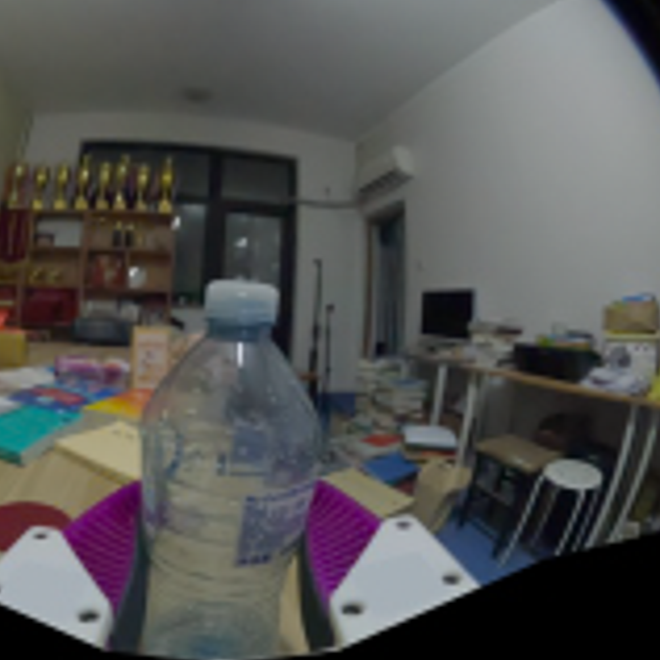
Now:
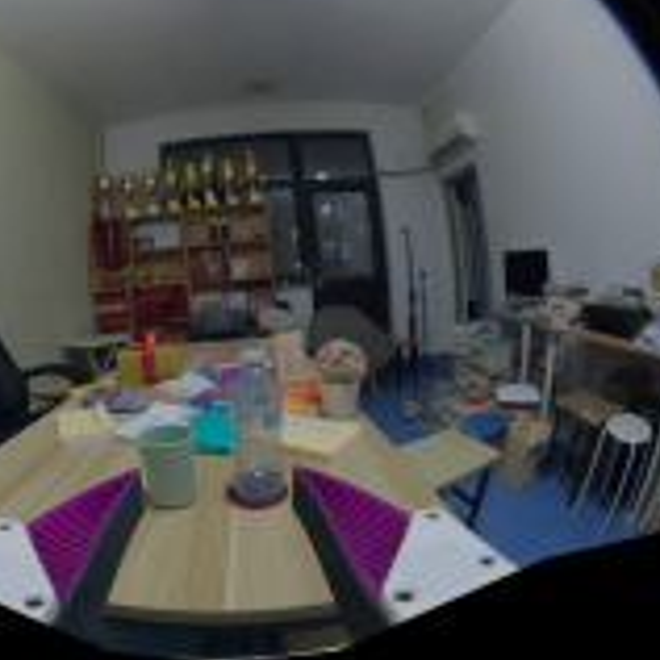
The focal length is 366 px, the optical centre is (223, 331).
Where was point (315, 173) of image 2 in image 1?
[233, 193]
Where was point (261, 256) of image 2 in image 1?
[161, 270]
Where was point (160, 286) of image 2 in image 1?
[54, 286]
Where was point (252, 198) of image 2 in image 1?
[162, 207]
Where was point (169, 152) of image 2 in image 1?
[89, 149]
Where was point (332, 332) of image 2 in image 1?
hidden
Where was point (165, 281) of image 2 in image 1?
[59, 282]
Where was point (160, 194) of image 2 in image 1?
[71, 190]
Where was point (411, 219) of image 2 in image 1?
[325, 252]
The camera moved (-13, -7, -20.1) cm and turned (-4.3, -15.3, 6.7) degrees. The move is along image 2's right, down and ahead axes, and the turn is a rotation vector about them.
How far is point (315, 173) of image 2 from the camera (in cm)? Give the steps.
Same point in image 1: (233, 193)
Lens distortion: too large to triangulate
Depth by eye ≈ 354.1 cm
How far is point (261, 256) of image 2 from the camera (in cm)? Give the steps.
Same point in image 1: (161, 270)
Lens distortion: small
With the camera's turn undone = (161, 270) rotated by (4.3, 15.3, -6.7) degrees = (251, 244)
Parallax in y = 244 − 256 = -12 px
Pixels from centre = 244 − 331 = -87 px
Depth = (focal length × move down − pixels from centre × move ahead) ÷ parallax = (366 × (-7) − (-87) × (-20.1)) ÷ (-12) = (-2562 − 1748.7) ÷ (-12) = -4310.7 ÷ (-12) = 359.2 cm
